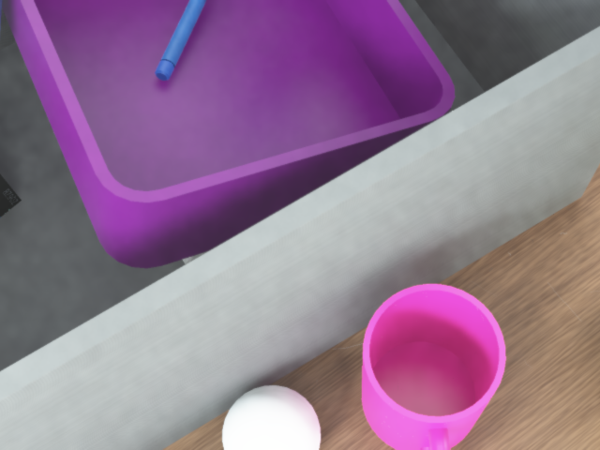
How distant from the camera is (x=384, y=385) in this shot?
0.60 m

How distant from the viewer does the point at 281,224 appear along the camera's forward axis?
15.95 inches

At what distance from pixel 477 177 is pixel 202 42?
0.582ft

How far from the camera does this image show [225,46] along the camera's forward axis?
563 millimetres

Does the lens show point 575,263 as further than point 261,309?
Yes

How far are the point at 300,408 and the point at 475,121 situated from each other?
8.25 inches

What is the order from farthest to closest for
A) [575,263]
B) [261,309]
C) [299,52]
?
[575,263], [299,52], [261,309]

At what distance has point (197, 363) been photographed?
48.6 cm

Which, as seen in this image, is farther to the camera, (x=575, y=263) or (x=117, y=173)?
(x=575, y=263)

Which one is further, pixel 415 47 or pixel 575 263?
pixel 575 263

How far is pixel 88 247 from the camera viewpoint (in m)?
0.64

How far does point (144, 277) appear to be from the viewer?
0.63 m

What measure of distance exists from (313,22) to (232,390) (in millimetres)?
211

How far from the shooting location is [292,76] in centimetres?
55.8

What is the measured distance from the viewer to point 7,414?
403 mm

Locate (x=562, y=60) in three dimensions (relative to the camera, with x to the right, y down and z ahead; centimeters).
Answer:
(10.8, -6.8, 42.4)

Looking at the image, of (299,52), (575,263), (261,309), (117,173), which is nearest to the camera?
(261,309)

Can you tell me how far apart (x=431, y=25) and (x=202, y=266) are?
341 millimetres

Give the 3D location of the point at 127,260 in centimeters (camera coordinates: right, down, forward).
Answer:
(-8.0, 1.6, 47.9)

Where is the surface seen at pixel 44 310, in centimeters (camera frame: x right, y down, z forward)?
(-15.5, 5.2, 62.5)

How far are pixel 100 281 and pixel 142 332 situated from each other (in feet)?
0.75

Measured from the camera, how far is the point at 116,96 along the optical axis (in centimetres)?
53.4

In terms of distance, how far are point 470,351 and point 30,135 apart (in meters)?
0.31
